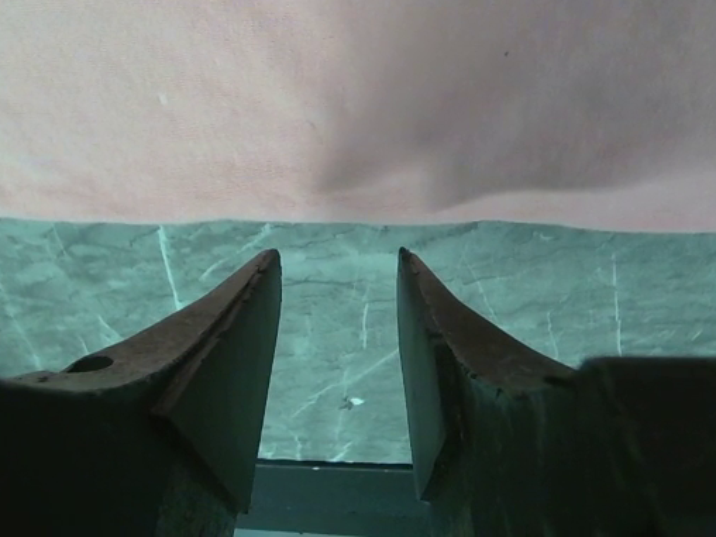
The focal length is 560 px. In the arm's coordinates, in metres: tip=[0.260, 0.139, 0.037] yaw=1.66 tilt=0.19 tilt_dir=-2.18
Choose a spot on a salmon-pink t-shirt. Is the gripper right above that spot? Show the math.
Salmon-pink t-shirt: pixel (317, 31)
Spot straight below the gripper: (353, 196)
Offset right in the image ≈ -0.007 m
Offset up in the image ≈ 0.054 m
Image right, in the arm's axes = (cos(yaw), sin(yaw)) = (cos(1.66), sin(1.66)) = (-0.089, 0.996)
Image up, in the arm's axes = (-sin(yaw), cos(yaw)) = (-0.996, -0.089)
Move = offset right × image right + offset up × image up = -0.007 × (-0.089, 0.996) + 0.054 × (-0.996, -0.089) = (-0.053, -0.012) m
Target = tip + move = (0.260, 0.139) + (-0.053, -0.012) = (0.207, 0.127) m
Distance to move = √((-0.053)² + (-0.012)²) = 0.054 m
Lined up (within 0.02 m)? 0.054 ≥ 0.02, so no
